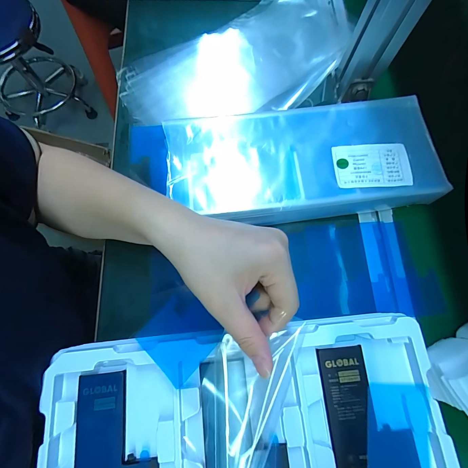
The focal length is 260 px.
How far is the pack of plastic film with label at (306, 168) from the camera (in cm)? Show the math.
Edges: (166, 185), (439, 157)
Real size ≈ 32.1 cm
Size in the image = √((439 - 166)² + (185 - 157)²) = 274 px
Depth = focal length × real size / size in the image = 260 × 32.1 / 274 = 30.5 cm
